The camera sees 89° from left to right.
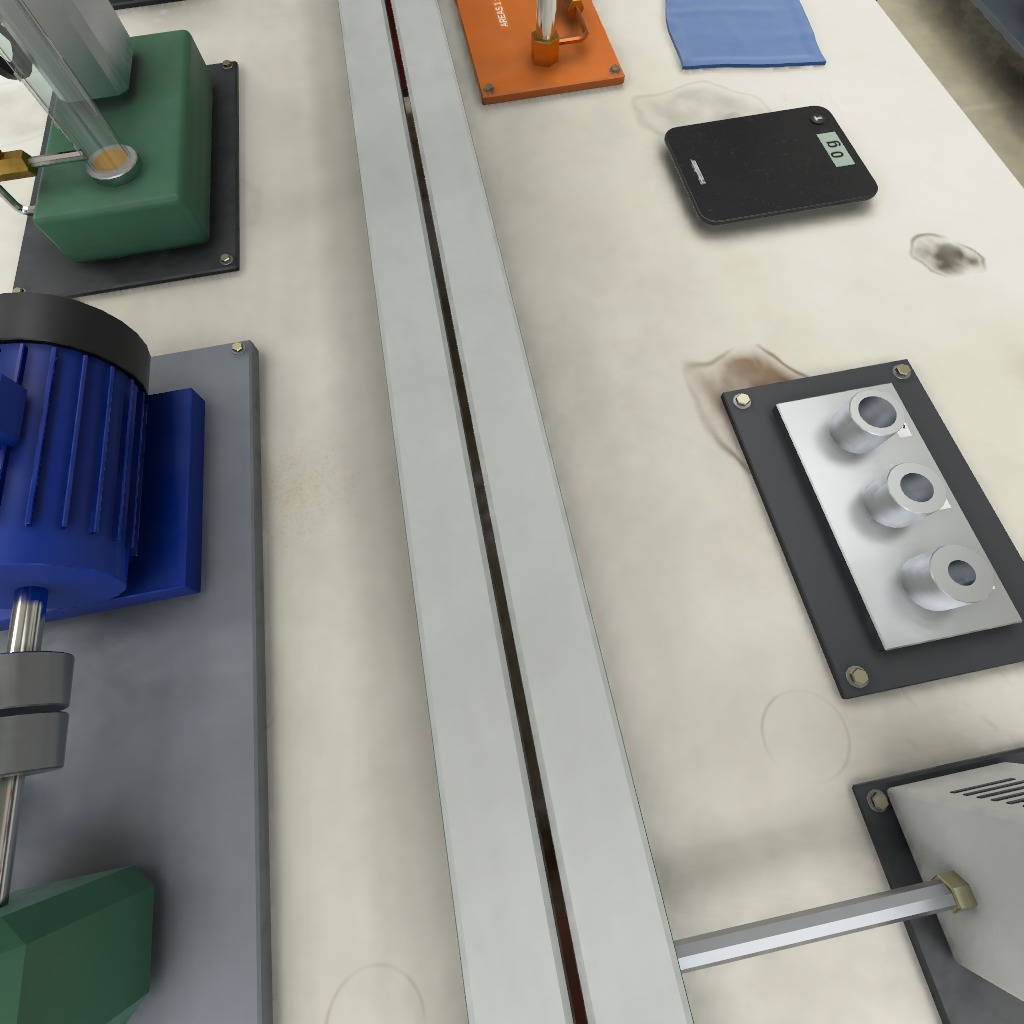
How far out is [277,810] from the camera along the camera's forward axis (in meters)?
0.408

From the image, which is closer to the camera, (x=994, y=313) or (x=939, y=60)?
(x=994, y=313)

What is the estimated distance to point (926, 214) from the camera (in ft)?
2.031

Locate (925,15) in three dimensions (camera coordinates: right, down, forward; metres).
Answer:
(1.725, -2.072, 2.162)

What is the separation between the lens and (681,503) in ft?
1.619

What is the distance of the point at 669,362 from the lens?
0.552m

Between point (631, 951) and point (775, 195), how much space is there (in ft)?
2.425

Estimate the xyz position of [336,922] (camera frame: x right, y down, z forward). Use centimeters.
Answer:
(-12.9, 30.2, 38.1)

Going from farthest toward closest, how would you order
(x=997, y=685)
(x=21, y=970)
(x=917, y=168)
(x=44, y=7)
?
(x=917, y=168) → (x=44, y=7) → (x=997, y=685) → (x=21, y=970)

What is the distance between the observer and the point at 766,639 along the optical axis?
44.6 centimetres

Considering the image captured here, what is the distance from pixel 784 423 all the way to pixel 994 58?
283.5cm

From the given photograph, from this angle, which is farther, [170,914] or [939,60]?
[939,60]

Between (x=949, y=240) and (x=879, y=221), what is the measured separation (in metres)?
0.079

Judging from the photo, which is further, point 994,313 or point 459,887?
point 994,313

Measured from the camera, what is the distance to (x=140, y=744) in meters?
0.409

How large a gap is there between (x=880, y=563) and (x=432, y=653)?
38.8 centimetres

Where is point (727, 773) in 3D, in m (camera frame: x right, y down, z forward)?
(0.171, 0.207, 0.410)

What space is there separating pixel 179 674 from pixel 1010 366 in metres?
0.851

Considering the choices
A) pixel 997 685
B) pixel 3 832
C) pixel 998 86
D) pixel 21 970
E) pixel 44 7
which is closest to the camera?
pixel 21 970

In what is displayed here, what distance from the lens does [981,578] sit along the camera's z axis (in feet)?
1.332

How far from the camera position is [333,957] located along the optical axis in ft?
1.226

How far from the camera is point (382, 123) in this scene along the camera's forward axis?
0.549m

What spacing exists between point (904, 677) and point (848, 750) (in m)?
0.077
